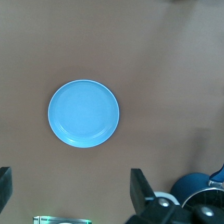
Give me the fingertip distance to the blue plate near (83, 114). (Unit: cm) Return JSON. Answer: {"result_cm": 41.9}
